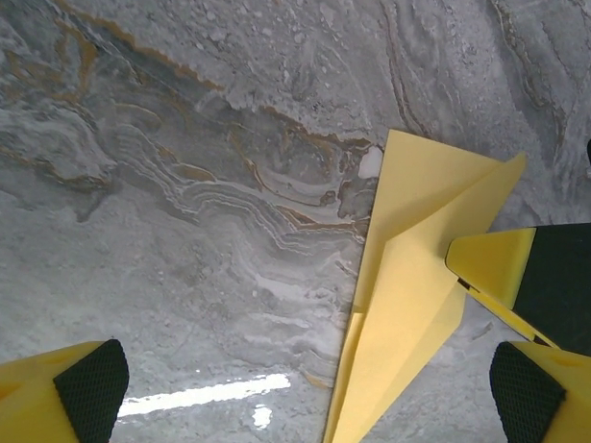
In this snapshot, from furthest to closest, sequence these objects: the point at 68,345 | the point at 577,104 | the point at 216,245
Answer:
the point at 577,104 → the point at 216,245 → the point at 68,345

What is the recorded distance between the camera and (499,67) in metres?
0.247

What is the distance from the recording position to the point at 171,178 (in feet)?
0.474

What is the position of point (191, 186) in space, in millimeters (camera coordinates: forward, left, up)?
(149, 41, 14)

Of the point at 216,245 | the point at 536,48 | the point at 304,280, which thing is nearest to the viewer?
the point at 216,245

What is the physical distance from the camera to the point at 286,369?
0.176 m

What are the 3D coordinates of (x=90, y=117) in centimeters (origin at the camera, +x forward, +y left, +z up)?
(12.9, 7.0, 3.6)

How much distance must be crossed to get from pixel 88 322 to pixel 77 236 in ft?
0.100

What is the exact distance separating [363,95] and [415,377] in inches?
6.46

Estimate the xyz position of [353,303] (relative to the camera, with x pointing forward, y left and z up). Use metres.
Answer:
(0.194, -0.030, -0.042)

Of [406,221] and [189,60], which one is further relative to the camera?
[406,221]

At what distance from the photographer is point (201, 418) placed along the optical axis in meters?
0.156

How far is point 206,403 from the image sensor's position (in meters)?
0.157

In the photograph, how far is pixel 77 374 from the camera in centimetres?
7.6

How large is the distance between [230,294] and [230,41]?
4.09 inches

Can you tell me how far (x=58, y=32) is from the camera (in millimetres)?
123

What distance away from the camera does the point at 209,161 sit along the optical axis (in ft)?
0.496

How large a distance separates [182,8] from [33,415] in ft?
0.452

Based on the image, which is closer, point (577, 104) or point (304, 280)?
point (304, 280)

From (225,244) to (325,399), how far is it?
0.097 meters

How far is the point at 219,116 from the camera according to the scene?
0.152m

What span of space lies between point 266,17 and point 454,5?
0.424 feet

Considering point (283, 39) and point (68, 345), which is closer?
point (68, 345)
